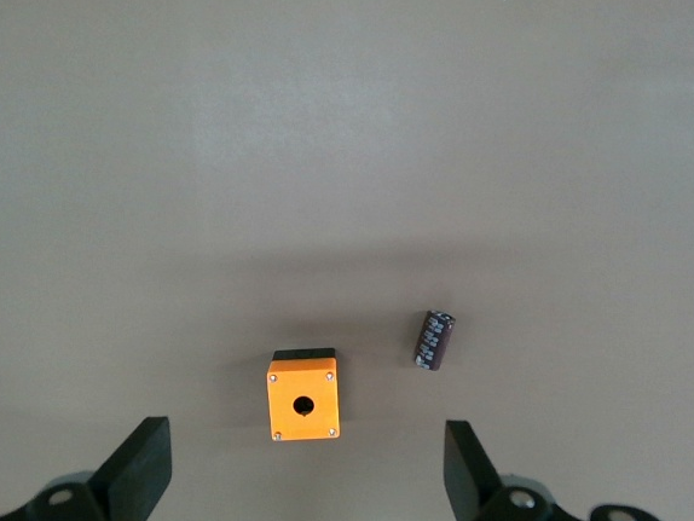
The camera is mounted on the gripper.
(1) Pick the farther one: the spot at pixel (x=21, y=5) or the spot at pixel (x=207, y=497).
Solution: spot at pixel (x=207, y=497)
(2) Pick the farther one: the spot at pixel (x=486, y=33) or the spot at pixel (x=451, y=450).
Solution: spot at pixel (x=486, y=33)
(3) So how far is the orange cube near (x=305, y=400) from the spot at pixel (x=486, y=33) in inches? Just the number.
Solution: 17.0
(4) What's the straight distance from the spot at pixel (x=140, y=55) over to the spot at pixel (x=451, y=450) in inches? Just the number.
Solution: 19.4
